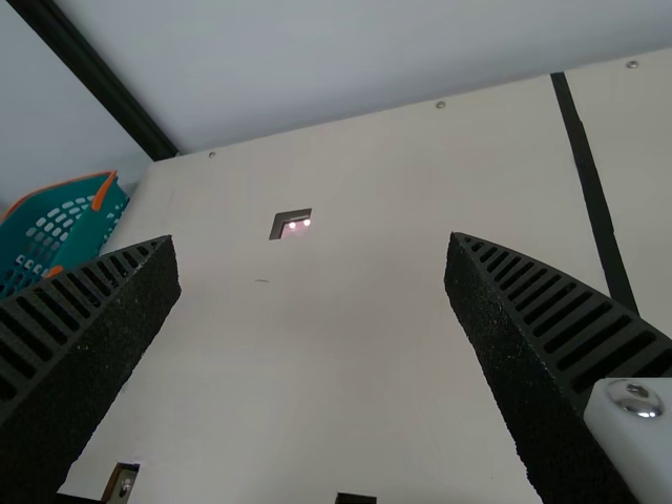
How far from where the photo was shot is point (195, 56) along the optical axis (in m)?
0.694

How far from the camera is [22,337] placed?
0.075 metres

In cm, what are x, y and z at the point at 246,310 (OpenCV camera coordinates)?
(-12.0, 7.8, 54.5)

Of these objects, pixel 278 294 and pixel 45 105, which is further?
pixel 45 105

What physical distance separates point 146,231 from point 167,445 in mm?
392

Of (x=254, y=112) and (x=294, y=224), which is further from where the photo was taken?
(x=254, y=112)

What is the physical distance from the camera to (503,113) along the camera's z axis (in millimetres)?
583

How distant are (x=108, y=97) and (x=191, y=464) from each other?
0.643m

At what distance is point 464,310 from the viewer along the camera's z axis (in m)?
0.109

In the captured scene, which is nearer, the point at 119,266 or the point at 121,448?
the point at 119,266

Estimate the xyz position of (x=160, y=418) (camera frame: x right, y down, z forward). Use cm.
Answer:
(-21.4, 20.2, 49.6)

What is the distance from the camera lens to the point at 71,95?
809mm

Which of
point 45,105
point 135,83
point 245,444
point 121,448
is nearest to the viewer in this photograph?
point 245,444

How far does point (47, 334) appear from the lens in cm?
7.6

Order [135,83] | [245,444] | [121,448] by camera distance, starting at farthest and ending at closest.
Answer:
[135,83]
[121,448]
[245,444]

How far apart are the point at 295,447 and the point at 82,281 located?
383 mm

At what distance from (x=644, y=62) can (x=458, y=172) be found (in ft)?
0.953

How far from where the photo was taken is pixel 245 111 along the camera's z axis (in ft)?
2.545

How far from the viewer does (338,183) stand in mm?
624

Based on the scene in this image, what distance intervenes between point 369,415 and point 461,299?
0.337 meters

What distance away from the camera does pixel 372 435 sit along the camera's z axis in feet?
1.316

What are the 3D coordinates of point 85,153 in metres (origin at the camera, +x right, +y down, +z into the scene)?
(-0.584, -0.227, 0.948)

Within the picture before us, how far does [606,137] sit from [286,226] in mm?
432
